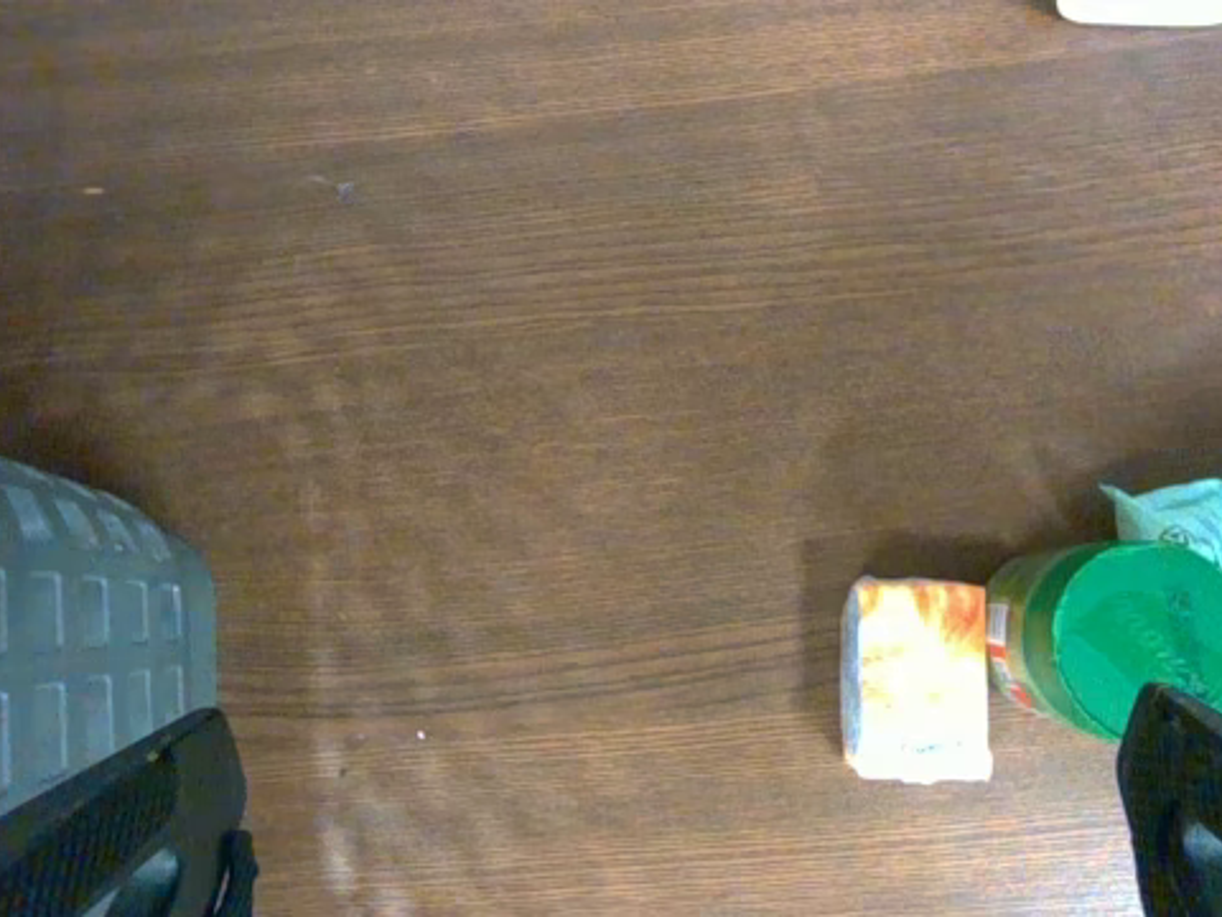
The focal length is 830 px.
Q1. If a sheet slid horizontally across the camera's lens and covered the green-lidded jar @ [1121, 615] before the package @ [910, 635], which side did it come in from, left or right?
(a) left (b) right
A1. b

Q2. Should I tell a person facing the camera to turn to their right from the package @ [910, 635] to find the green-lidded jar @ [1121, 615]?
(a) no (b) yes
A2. a

